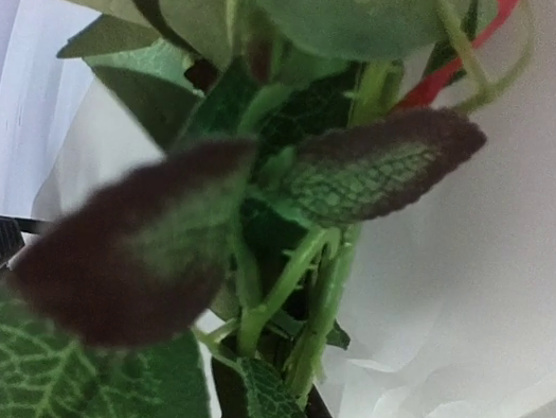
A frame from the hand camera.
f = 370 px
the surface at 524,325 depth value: 8 cm.
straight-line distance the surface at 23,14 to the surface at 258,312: 52 cm.
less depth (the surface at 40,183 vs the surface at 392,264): The surface at 392,264.
